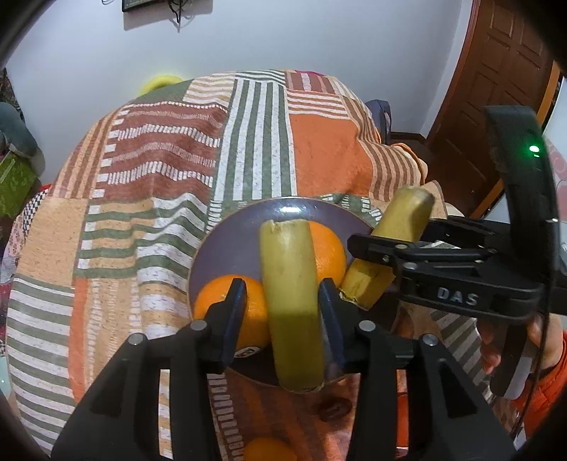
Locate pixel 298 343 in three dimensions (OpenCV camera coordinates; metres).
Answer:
(0.008, 0.062, 0.108)

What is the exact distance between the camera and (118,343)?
14.0 centimetres

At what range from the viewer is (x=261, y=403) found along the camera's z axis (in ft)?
0.413

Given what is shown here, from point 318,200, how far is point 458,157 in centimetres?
193.7

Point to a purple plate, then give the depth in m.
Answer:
(226,248), 0.203 m

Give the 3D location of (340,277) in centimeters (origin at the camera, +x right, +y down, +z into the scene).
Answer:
(4.3, 3.7, 16.2)

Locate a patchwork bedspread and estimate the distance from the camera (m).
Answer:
[149,198], 0.208 m

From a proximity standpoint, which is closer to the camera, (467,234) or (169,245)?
(467,234)

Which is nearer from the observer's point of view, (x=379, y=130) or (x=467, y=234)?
(x=467, y=234)

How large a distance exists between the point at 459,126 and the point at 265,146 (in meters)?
1.958

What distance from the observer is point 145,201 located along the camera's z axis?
21.1 centimetres

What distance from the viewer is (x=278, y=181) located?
26.7 centimetres

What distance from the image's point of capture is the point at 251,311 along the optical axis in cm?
12.3

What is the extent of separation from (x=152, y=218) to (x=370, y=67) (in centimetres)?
146.9

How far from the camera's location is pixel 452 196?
1416 millimetres

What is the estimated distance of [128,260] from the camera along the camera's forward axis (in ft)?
0.605

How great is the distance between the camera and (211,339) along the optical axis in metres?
0.070

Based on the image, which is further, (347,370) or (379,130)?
(379,130)

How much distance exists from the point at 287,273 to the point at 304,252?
0.046 ft
